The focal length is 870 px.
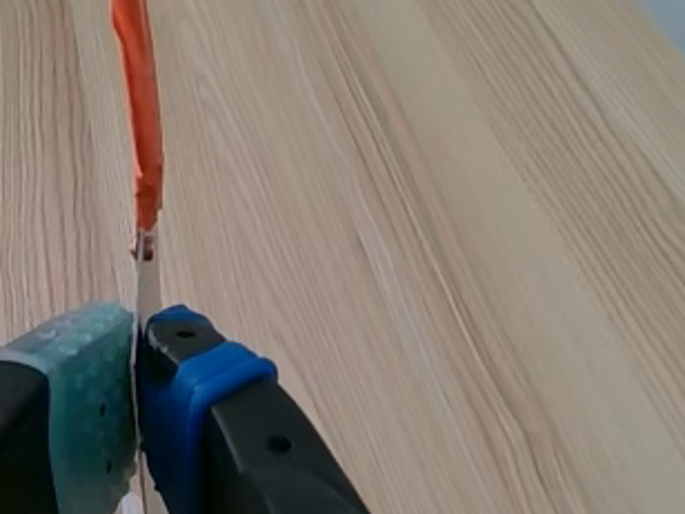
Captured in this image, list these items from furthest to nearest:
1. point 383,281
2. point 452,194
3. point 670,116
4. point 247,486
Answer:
point 670,116 > point 452,194 > point 383,281 > point 247,486

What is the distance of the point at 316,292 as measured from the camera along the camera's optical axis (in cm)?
48.6

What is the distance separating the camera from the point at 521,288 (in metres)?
0.492

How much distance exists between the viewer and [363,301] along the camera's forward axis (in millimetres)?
484

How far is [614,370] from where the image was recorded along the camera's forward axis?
1.502ft

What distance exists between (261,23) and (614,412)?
0.374 meters

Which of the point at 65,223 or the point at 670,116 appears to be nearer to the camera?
the point at 65,223

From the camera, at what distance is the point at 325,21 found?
0.650 m

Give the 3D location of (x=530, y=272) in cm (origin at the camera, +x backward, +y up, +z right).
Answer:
(-50.0, -1.0, 10.2)

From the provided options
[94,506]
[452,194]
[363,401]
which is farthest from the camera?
[452,194]

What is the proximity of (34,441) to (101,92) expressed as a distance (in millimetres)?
534

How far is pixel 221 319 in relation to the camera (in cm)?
47.1

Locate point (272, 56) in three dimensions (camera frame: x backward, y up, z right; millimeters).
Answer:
(-621, 140, -51)

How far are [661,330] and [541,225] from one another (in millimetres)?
90

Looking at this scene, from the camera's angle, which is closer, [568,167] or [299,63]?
[568,167]

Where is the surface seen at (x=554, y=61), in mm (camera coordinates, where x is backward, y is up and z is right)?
(-623, 131, 141)

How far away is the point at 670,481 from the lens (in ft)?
1.371

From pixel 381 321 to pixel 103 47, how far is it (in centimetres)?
30.7

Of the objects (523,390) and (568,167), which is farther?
(568,167)

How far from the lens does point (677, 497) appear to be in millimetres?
413

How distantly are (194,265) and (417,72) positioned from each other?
0.723 feet

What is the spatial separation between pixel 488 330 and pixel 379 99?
195 millimetres

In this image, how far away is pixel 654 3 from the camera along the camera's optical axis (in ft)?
3.167
